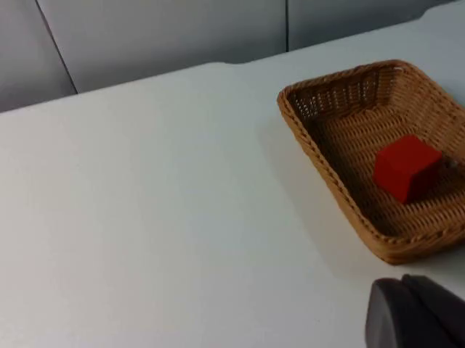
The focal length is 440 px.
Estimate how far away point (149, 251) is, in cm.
51.4
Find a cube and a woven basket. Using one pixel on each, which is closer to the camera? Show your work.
Cube: pixel (407, 164), depth: about 49.6 cm
Woven basket: pixel (343, 115), depth: about 63.8 cm
Comparison: 49.6 < 63.8
Closer: cube
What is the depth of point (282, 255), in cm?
49.0
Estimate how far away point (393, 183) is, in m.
0.52
